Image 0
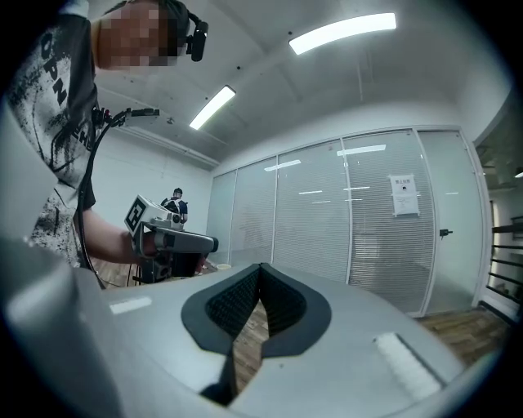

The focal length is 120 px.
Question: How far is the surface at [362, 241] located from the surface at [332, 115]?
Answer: 1.91 m

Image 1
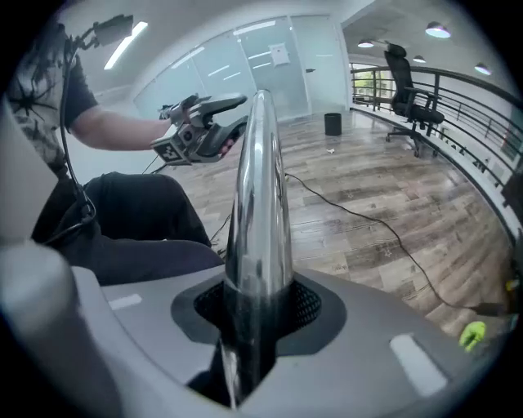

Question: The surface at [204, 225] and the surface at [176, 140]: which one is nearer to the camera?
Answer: the surface at [176, 140]

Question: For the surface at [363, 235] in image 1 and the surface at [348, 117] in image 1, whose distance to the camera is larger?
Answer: the surface at [348, 117] in image 1

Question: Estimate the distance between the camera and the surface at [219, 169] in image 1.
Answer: 1.51 m

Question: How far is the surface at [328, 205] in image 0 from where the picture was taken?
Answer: 1.48 m

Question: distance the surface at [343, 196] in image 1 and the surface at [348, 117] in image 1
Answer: 2.14 m

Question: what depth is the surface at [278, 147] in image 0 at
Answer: 2.13 m

